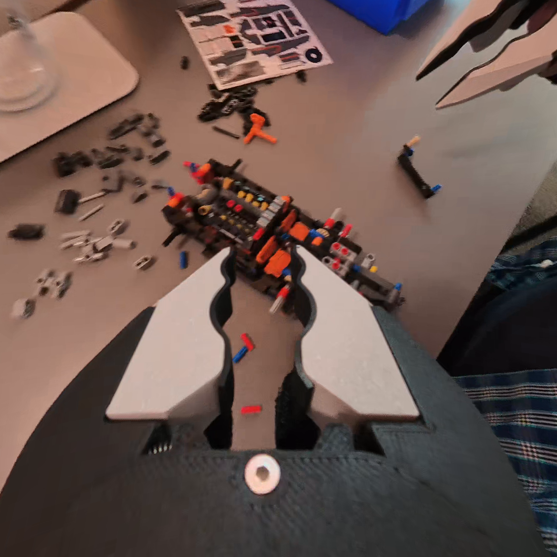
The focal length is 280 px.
[request] Any idea how far the point at (x=33, y=115) is from the point at (x=177, y=376)? [centimeters] Just the number.
[reply] 38.5
[request] Are the camera and the point at (x=438, y=191) separated by more than 60 centimetres?
[reply] No.
[request] Distance of the point at (x=526, y=330) from the lens? [centimeters] Just the number.
[reply] 23.9
[request] Need depth of the point at (x=33, y=115) from the camera. [centimeters] Just the number.
[reply] 29.1
[request] For this image, determine the depth of the point at (x=259, y=266). [centimeters] Just the number.
[reply] 23.8
[request] Checking: how far is the point at (x=91, y=497) from my camera right now? [centimeters] Just the number.
[reply] 4.5
[request] Between the point at (x=177, y=376) and the point at (x=278, y=345), which is at greater depth?
[reply] point at (x=278, y=345)
[request] Estimate the real-world distance between the point at (x=526, y=330) and the point at (x=438, y=191). [centimeters] Just the number.
[reply] 15.3
